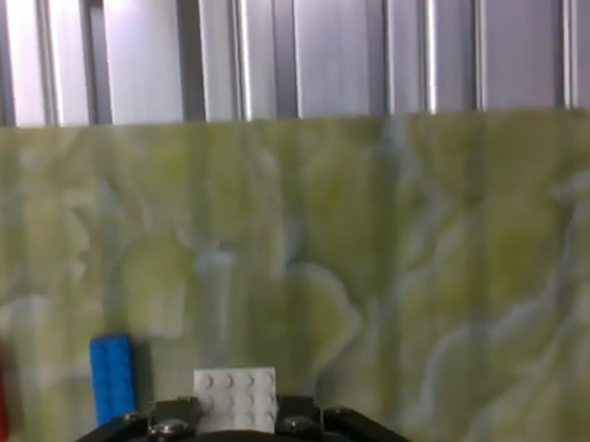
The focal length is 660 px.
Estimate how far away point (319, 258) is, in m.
0.289
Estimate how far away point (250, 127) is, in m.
0.282
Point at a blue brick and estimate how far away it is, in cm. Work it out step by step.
Pixel: (111, 349)
Edges: (94, 381), (133, 377)
Span in the image = sqrt((133 - 94)**2 + (381 - 377)**2) = 39 px
Real span ~ 1.7 cm
Distance = focal length * real span / span in the image = 660 * 1.7 / 39 = 28.8 cm
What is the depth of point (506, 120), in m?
0.287
